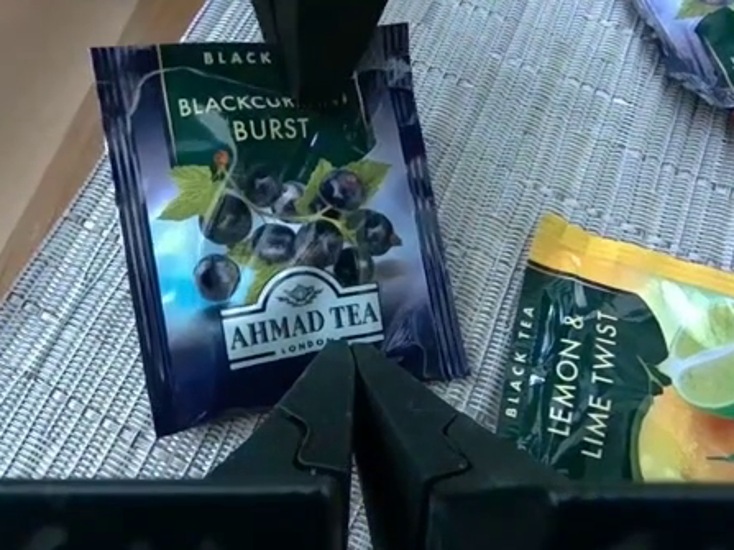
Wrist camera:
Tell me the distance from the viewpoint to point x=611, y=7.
0.130 m

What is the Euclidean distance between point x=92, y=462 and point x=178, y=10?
0.098 m

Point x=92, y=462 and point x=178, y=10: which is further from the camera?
Point x=178, y=10

